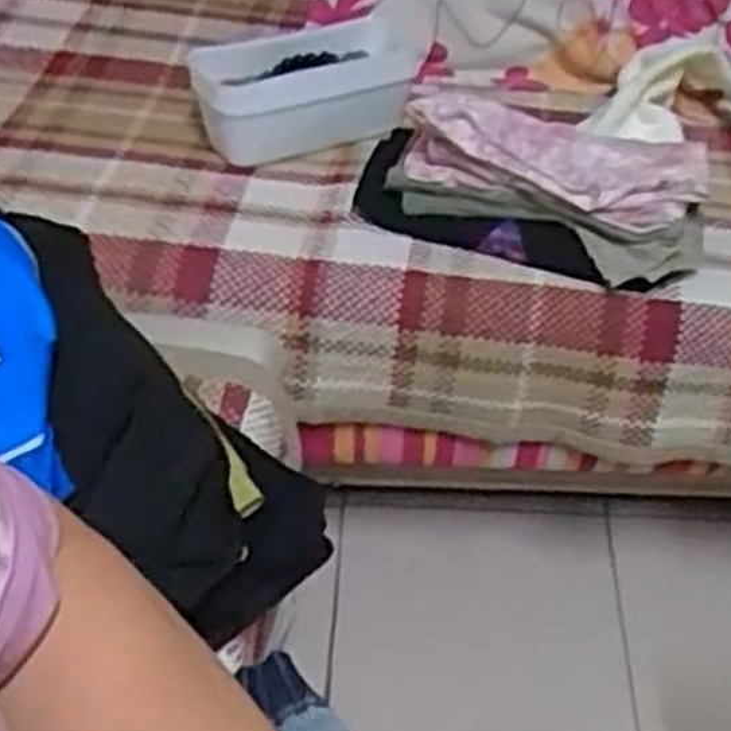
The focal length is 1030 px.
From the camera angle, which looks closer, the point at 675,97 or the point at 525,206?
the point at 525,206

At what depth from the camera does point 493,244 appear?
89.4cm

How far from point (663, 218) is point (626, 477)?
0.31 meters

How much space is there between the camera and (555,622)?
111.9 cm

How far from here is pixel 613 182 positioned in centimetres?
86.9

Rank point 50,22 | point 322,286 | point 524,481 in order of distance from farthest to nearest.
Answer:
point 50,22 → point 524,481 → point 322,286

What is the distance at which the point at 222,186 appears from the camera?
97.6cm

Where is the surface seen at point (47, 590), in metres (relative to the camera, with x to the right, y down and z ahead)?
(-0.107, 0.077, 0.359)

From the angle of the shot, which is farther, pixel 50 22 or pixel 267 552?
pixel 50 22

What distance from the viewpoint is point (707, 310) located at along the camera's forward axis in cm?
86.6

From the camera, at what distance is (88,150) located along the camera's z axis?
1021mm

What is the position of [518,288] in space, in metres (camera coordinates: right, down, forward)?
(0.135, -0.066, 0.883)

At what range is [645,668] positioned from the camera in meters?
1.06

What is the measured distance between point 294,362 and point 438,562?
38.6 cm

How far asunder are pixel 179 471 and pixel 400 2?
70.8cm

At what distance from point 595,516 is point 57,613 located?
0.88 meters

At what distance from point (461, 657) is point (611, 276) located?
1.680 feet

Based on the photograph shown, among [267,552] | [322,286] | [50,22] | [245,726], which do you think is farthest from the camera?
[50,22]

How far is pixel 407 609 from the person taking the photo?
3.846 ft

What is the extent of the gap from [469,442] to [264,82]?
0.39 metres

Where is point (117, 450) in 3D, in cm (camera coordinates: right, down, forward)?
(-13.3, 4.7, 57.7)

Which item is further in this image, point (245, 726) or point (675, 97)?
point (675, 97)

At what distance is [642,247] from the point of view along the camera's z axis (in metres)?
0.86
